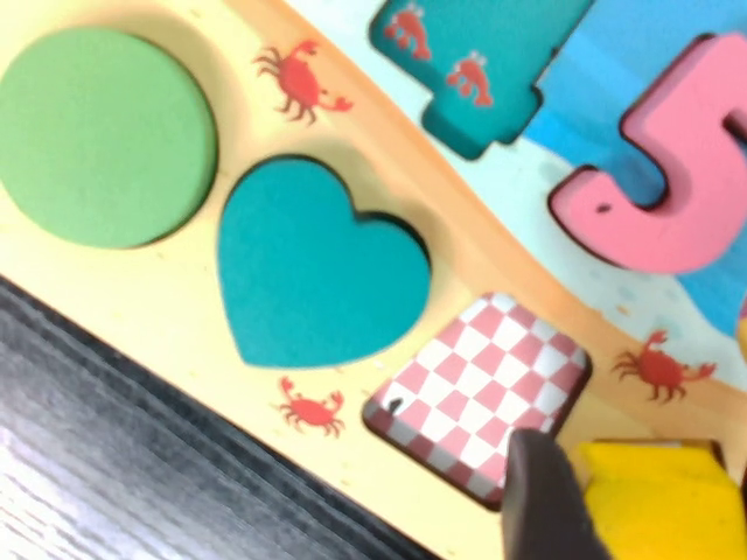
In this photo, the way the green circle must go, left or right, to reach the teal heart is right.
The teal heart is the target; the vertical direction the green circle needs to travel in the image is down.
